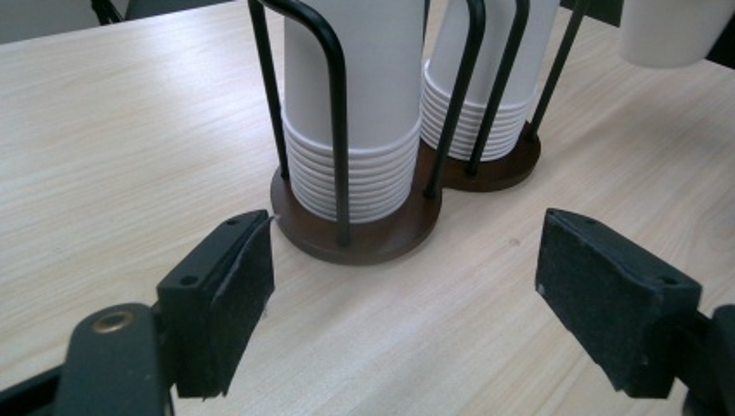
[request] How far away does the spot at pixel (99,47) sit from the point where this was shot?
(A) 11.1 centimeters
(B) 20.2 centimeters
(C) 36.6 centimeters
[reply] C
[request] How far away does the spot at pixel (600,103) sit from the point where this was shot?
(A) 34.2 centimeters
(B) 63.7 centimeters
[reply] A
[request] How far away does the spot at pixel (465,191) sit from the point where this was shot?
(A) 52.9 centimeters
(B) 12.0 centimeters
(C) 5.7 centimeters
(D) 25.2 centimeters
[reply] D
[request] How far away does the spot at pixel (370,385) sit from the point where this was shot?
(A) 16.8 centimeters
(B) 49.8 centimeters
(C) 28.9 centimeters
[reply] A
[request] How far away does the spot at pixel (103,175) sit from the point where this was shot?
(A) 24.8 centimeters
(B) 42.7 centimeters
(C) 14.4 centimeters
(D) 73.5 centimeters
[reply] A
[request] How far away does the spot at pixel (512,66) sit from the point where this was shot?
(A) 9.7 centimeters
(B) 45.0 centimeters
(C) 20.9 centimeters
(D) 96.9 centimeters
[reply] C
